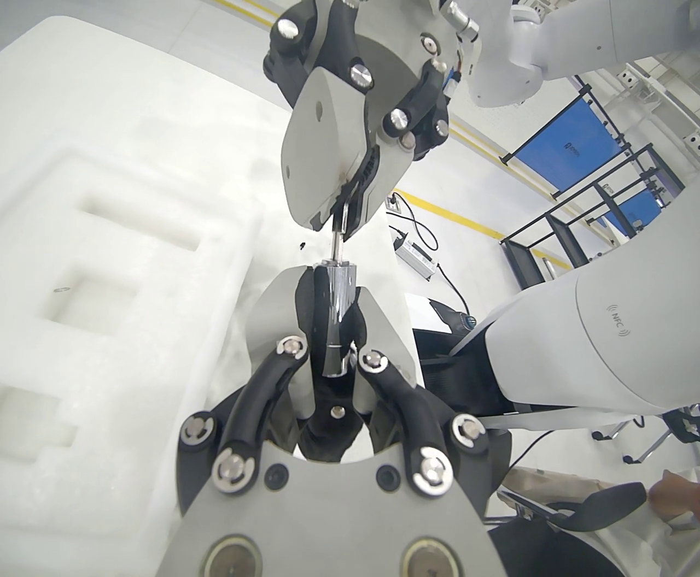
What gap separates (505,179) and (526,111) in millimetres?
838

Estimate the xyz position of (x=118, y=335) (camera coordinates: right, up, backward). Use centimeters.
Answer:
(-15.8, -3.1, -18.5)

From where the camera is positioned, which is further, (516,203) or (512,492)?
(516,203)

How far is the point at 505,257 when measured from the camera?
2.148 m

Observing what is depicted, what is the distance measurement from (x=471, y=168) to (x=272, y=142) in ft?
9.471

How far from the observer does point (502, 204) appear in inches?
103.41

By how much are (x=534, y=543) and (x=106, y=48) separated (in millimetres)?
1143

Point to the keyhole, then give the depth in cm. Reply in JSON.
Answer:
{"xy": [333, 266], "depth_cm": 11.2}

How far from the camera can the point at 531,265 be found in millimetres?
2181

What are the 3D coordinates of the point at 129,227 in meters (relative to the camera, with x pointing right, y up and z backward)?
(-0.185, 0.059, -0.228)

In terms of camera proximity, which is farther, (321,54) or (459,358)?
(459,358)

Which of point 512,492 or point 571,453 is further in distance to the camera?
point 571,453

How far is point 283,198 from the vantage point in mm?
391

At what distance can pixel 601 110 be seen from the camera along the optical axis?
100.82 inches

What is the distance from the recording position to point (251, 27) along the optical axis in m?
1.876

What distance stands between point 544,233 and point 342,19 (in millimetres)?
3308

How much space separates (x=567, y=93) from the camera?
8.643ft

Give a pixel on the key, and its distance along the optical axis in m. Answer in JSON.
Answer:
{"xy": [339, 235], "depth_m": 0.115}

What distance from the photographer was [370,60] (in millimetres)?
102

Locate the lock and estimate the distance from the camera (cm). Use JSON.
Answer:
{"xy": [334, 306], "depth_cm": 10.6}
